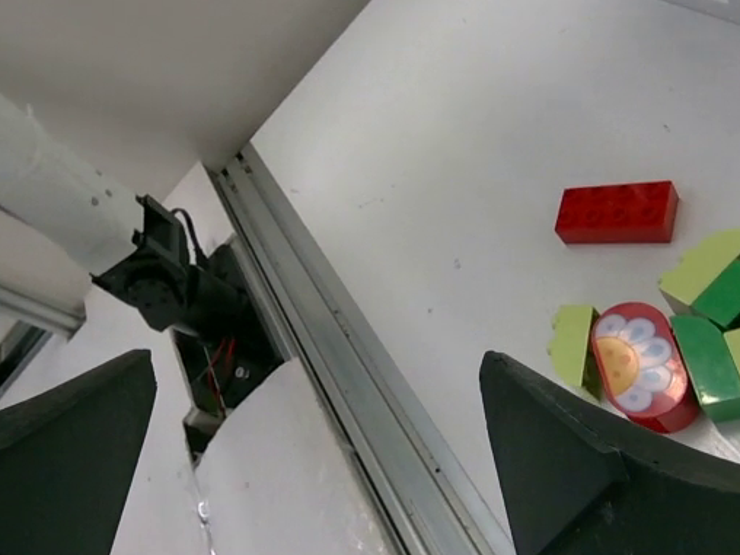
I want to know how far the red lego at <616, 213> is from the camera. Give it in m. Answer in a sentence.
As far as I can tell, the red lego at <616, 213> is 0.336m from the camera.
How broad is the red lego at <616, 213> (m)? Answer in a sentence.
Width-wise, the red lego at <616, 213> comes in at 0.036m.
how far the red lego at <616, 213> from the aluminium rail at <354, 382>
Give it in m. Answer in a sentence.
A straight line from the red lego at <616, 213> to the aluminium rail at <354, 382> would be 0.221m long.
